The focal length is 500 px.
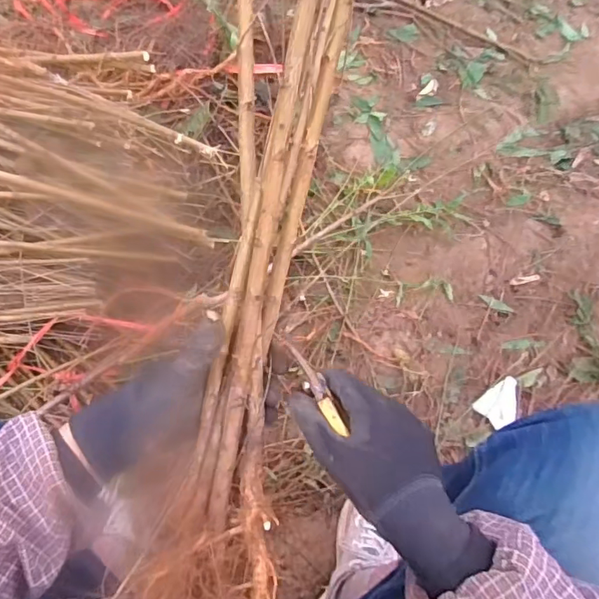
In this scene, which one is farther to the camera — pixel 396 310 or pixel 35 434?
pixel 396 310

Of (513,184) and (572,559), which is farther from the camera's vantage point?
(513,184)

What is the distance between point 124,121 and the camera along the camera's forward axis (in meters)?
0.71

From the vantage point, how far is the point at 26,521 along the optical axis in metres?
0.33

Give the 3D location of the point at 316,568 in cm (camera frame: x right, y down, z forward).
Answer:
(1.7, 38.5, 75.2)

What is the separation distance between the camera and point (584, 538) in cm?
42.3

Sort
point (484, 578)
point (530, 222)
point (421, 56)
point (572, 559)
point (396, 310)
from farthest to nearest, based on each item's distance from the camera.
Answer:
point (421, 56)
point (530, 222)
point (396, 310)
point (572, 559)
point (484, 578)

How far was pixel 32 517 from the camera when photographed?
333mm

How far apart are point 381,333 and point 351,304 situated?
6.9cm

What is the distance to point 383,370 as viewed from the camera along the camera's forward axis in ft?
2.82

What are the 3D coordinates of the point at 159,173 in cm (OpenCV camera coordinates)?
(-22.6, -20.3, 76.2)

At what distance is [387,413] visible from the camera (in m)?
0.40

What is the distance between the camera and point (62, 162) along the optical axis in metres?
0.70

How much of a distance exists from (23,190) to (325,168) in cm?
54.0

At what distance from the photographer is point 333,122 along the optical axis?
3.388ft

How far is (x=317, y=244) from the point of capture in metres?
0.89

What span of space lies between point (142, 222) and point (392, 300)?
1.481ft

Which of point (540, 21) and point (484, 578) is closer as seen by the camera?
point (484, 578)

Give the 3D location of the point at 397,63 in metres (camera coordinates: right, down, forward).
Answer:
(0.206, -0.520, 1.105)

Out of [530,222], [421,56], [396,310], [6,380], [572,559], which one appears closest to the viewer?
[572,559]

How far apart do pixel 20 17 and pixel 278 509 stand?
3.677 feet

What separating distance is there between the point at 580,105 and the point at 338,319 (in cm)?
69.6

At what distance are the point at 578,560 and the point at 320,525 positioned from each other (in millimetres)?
420
